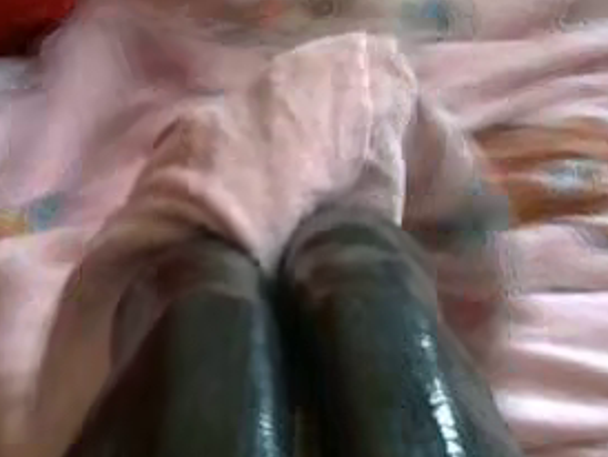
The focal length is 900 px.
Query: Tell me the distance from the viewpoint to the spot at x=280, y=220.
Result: The depth is 3.7 inches.
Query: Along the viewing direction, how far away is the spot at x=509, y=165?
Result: I'd say 24.1 inches.
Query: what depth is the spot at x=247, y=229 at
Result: The camera is 3.5 inches from the spot at x=247, y=229.
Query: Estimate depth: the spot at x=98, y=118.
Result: Somewhere near 23.8 inches.
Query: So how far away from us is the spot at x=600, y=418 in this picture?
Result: About 16.8 inches.
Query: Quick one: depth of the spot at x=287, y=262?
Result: Roughly 3.5 inches.
